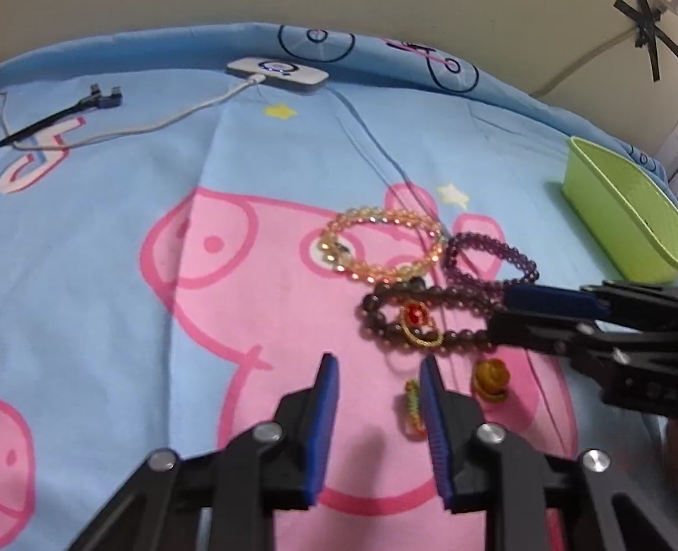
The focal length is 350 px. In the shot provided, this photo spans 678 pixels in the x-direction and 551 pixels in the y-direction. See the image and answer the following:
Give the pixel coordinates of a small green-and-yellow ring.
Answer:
(413, 407)

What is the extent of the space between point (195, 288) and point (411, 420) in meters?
0.109

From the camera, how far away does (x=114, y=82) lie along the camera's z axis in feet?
0.845

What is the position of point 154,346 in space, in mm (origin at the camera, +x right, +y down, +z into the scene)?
(-77, 28, 130)

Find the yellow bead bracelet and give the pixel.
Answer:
(367, 271)

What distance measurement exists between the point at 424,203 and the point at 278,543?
0.670 ft

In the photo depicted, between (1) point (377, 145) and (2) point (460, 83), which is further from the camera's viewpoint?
(2) point (460, 83)

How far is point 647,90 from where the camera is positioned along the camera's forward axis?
35.8 cm

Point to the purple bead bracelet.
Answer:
(484, 242)

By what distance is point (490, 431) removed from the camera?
0.236 feet

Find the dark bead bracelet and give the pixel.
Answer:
(419, 288)

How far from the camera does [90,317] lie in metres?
0.130

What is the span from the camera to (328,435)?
0.089 m

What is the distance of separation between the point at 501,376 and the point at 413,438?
53mm

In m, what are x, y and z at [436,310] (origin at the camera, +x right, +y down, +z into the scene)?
(0.048, 0.018, 0.170)

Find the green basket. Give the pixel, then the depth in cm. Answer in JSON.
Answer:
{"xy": [630, 208], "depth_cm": 20.0}

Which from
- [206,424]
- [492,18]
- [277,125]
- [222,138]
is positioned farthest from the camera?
[492,18]

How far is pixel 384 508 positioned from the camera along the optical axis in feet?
0.358

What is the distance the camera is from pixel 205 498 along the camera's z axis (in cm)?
6.6

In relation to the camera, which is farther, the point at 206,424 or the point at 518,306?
the point at 518,306

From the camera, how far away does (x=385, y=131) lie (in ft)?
0.895

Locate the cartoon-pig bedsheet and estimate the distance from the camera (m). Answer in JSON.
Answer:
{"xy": [87, 219], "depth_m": 0.160}

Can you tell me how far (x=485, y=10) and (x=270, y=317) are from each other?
0.403 m
